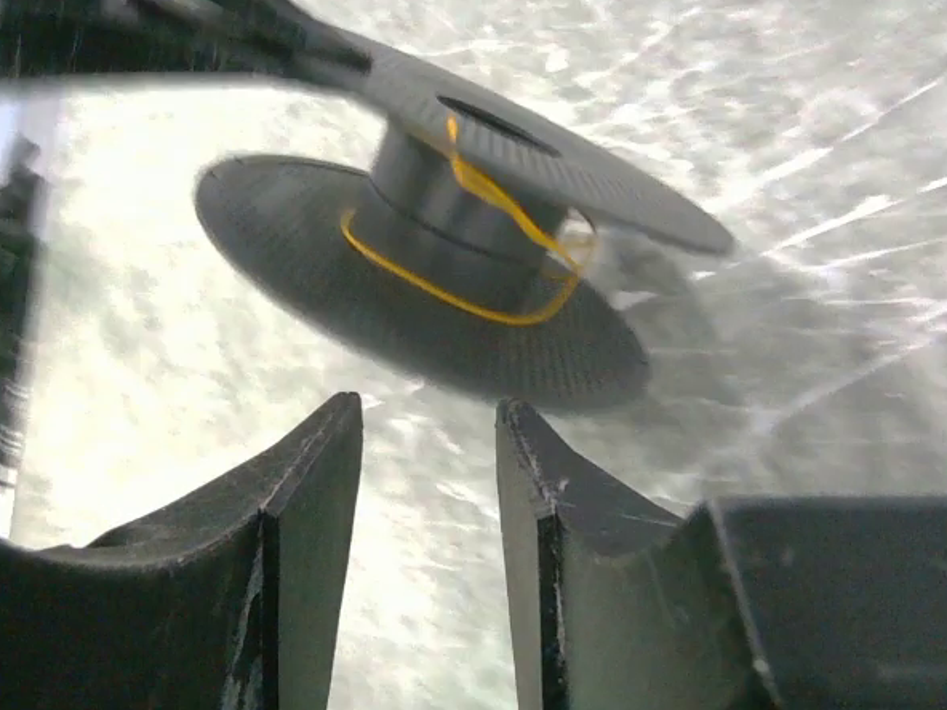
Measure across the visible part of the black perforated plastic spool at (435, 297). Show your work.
Real size ≈ 18.2 cm
Opposite edges: (200, 181), (634, 396)
Size in pixels = √((634 − 200)² + (396 − 181)²) = 484 px
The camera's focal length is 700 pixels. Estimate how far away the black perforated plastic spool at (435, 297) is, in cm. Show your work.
Distance from the camera = focal length × real size ÷ size in pixels = 700 × 18.2 ÷ 484 = 26.3 cm
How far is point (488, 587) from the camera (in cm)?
31.5
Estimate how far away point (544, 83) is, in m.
0.436
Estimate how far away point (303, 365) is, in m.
0.412
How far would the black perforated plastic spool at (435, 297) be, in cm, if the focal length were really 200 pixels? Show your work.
Distance from the camera = focal length × real size ÷ size in pixels = 200 × 18.2 ÷ 484 = 7.5 cm
